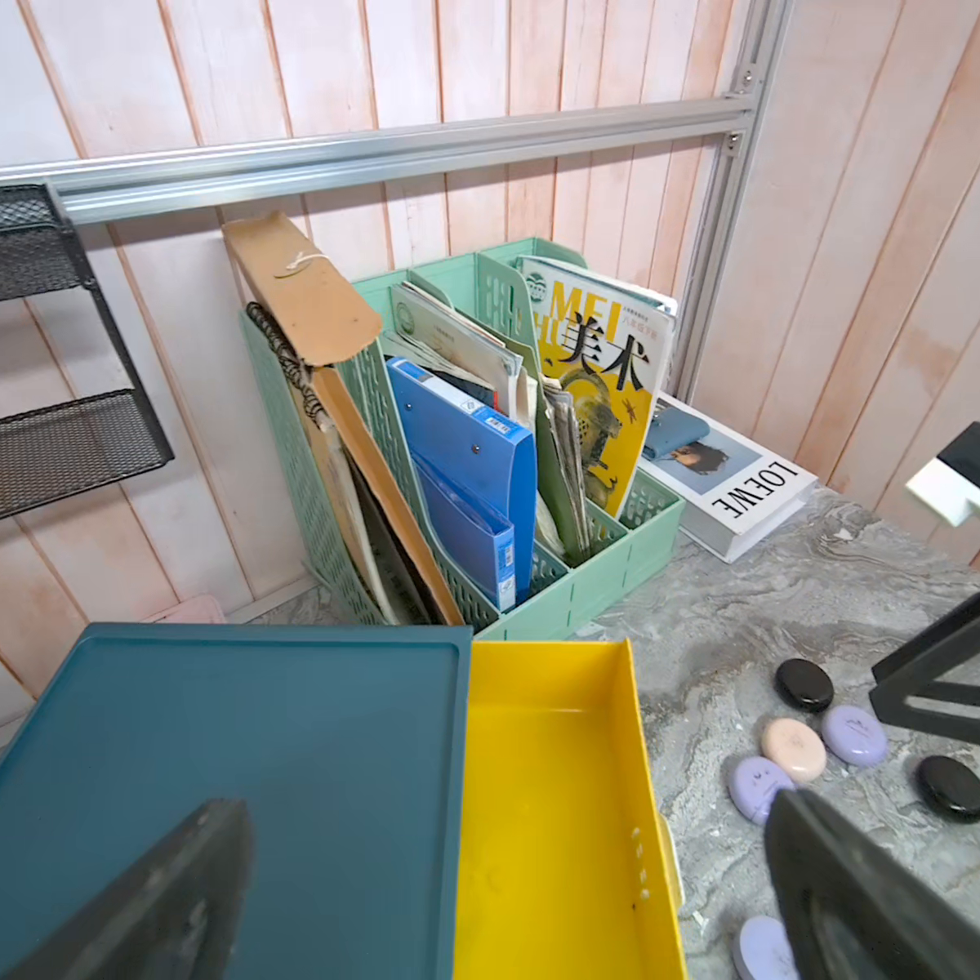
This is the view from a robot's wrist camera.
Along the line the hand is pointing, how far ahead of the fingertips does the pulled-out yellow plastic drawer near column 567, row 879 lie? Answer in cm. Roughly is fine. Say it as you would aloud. Nine centimetres
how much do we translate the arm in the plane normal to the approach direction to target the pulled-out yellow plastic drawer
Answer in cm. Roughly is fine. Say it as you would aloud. Three centimetres right; eighteen centimetres down
